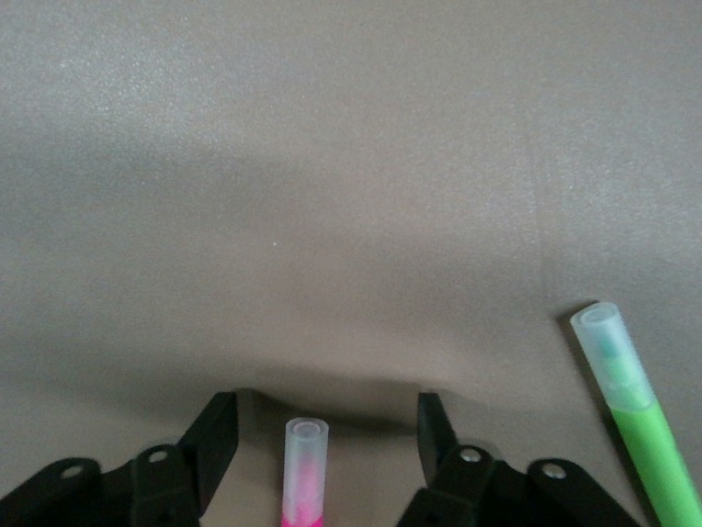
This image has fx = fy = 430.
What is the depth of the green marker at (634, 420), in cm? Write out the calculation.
Physical size: about 1.6 cm
Endpoints: (617, 428), (661, 408)
Size in pixels = sqrt((661 - 617)^2 + (428 - 408)^2) = 48 px
Distance = focal length * physical size / size in pixels = 430 * 1.6 / 48 = 14.3 cm
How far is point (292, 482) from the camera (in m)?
0.156
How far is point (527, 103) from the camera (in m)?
0.137
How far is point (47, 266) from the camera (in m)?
0.151
